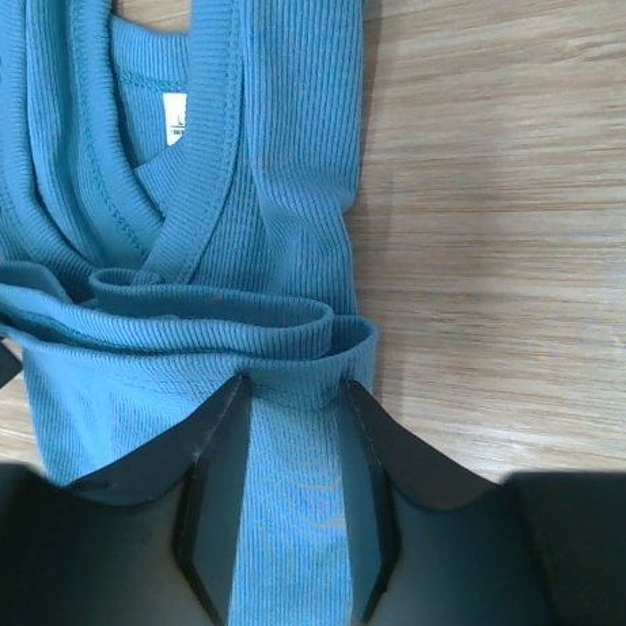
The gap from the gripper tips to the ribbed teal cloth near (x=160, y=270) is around 6.1 cm.
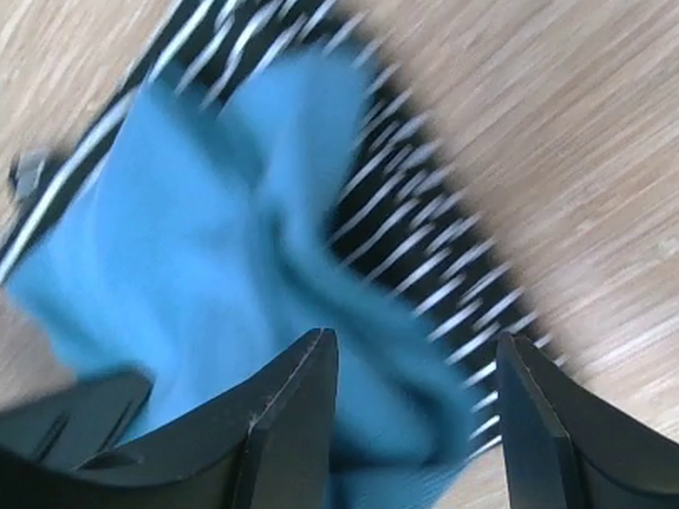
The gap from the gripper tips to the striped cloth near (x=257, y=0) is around 14.2 cm.
